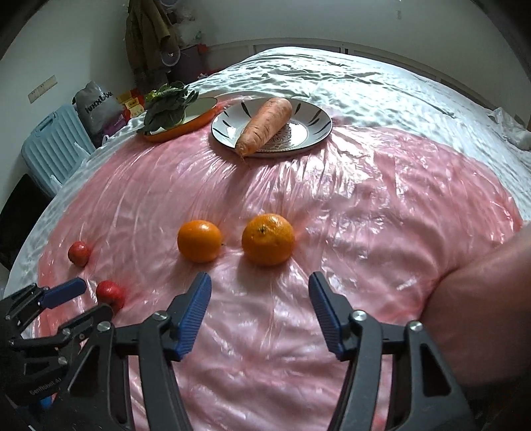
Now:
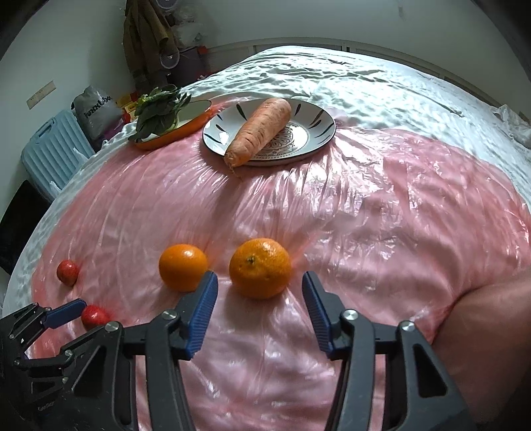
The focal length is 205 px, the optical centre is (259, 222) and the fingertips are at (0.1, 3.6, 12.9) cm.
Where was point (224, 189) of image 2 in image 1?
[234, 176]
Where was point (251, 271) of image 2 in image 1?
[262, 238]
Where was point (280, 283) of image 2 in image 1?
[286, 251]
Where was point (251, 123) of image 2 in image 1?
[258, 119]
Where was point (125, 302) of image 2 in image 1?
[140, 275]
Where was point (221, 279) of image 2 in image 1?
[232, 252]
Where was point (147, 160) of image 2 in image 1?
[158, 150]
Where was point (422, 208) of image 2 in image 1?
[408, 194]
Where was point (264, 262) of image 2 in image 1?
[273, 231]
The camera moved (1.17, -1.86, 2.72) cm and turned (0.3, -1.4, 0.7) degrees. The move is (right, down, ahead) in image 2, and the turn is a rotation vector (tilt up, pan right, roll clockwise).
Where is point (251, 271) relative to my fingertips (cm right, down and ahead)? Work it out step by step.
In image 1: (262, 238)
Lens distortion: small
With the camera's turn undone = (262, 238) rotated by (-0.3, 1.4, -0.7) degrees = (267, 239)
Parallax in y = 239 - 271 = -32 px
Pixels from centre = 239 - 222 = 17 px
Depth = (focal length * move down - pixels from centre * move ahead) / parallax = (205 * (-1.86) - 17 * 2.72) / (-32) = (-381.3 - 46.24) / (-32) = -427.54 / (-32) = 13.4 cm
Right of the camera = (x - centre x) * depth / focal length = (251 - 259) * 13.4 / 205 = -0.5 cm
Down from the camera = (y - centre y) * depth / focal length = (271 - 222) * 13.4 / 205 = 3.2 cm
From the fingertips = (right, down, depth) - fingertips = (-0.5, 3.2, 13.4) - (0.1, 3.6, 12.9) = (-0.6, -0.4, 0.5) cm
If I closed now, would that point be between the fingertips? yes
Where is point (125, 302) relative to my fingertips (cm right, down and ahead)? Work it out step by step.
In image 1: (140, 275)
Lens distortion: too large to triangulate
Estimated depth: about 14.9 cm
Right of the camera: about -12.5 cm
Down from the camera: about 7.5 cm
From the fingertips = (right, down, depth) - fingertips = (-12.5, 7.5, 14.9) - (0.1, 3.6, 12.9) = (-12.6, 3.9, 2.0) cm
If I closed now, would that point be between the fingertips? no
